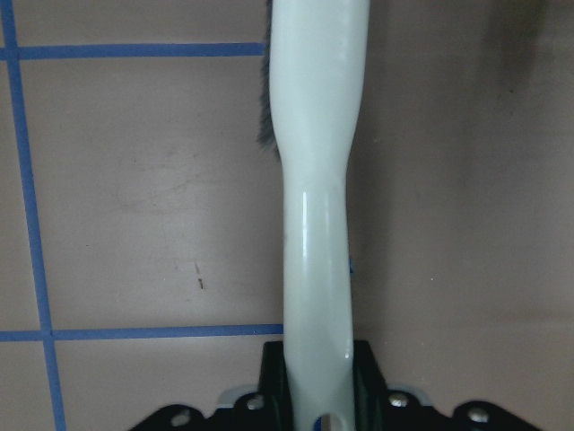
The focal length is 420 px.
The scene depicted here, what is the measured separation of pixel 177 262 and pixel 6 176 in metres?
0.156

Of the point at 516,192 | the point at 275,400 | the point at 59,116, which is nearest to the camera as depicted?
the point at 275,400

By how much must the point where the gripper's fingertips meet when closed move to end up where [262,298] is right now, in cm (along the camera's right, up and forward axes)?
(-3.6, -1.5, 20.8)

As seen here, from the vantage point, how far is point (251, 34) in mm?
329

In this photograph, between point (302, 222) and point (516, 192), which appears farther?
point (516, 192)

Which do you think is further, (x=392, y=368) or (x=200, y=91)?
(x=392, y=368)

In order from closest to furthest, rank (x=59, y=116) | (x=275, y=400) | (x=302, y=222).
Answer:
(x=275, y=400) → (x=302, y=222) → (x=59, y=116)

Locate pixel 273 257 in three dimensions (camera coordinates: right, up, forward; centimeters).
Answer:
(-1.4, -3.5, 36.2)

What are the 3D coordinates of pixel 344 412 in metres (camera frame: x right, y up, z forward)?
(0.019, -0.066, 0.140)

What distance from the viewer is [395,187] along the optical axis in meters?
0.354

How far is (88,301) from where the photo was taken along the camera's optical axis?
0.364 m

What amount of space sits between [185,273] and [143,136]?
0.120 m

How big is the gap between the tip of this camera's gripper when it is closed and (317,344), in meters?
0.025

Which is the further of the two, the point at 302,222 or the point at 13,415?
the point at 13,415

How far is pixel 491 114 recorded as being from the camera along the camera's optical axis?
1.135 ft

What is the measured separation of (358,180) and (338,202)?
8.18 inches

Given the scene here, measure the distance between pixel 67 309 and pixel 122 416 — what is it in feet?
0.370

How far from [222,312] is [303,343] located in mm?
241

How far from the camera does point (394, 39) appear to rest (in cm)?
33.3

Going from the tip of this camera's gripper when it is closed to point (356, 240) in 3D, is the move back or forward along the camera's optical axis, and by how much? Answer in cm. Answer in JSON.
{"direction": "forward", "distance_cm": 20.1}

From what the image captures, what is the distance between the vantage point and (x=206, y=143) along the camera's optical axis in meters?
0.343

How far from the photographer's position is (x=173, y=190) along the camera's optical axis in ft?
1.145

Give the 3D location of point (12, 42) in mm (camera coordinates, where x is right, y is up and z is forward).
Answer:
(-217, 137, 324)

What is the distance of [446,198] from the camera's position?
0.357m

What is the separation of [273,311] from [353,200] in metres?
0.121

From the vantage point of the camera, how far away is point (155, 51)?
329 mm

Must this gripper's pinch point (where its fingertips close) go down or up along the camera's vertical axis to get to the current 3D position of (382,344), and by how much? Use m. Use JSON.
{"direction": "down", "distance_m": 0.058}
